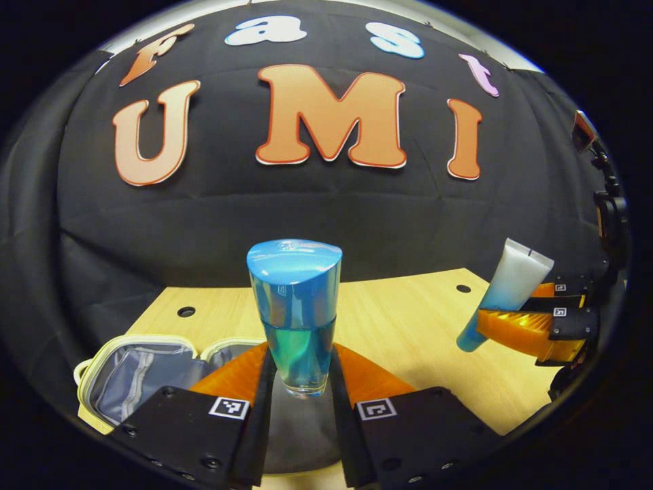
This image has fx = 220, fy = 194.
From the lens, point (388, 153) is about 531 mm away.
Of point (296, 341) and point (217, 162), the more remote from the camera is point (217, 162).
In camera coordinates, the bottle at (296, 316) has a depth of 85 mm.
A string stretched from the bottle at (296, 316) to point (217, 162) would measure 525 mm.
